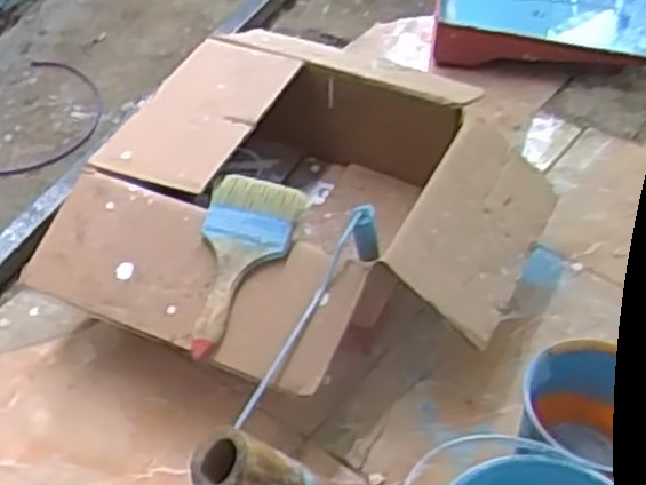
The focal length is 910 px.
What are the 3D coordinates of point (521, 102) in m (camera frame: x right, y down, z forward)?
(0.294, -0.207, 1.354)

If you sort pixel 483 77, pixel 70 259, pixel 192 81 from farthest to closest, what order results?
pixel 483 77 → pixel 192 81 → pixel 70 259

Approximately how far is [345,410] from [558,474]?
31.2 centimetres

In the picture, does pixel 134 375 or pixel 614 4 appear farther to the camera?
pixel 614 4

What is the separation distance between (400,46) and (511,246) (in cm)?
52.8

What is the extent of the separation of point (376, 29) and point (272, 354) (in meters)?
0.772

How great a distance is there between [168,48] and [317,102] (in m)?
0.395

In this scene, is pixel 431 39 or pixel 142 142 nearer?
pixel 142 142

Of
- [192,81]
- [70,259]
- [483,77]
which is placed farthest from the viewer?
[483,77]

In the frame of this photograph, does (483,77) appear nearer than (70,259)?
No

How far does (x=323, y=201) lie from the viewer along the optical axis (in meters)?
1.182

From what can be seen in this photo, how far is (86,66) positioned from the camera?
1398 millimetres

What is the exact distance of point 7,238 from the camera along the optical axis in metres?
1.099

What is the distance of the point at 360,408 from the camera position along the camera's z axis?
0.992m

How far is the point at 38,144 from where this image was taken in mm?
1303

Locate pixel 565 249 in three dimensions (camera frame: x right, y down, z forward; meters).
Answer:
(0.300, 0.009, 1.138)

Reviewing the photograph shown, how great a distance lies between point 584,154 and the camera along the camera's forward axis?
129.3cm

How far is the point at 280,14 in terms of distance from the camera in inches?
59.34

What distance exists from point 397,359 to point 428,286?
11.4cm

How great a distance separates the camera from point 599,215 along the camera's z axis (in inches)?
46.78

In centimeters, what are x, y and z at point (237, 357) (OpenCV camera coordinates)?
(-8.3, 11.2, 88.1)

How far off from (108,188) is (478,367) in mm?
452

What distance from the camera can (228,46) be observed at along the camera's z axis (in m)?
1.170
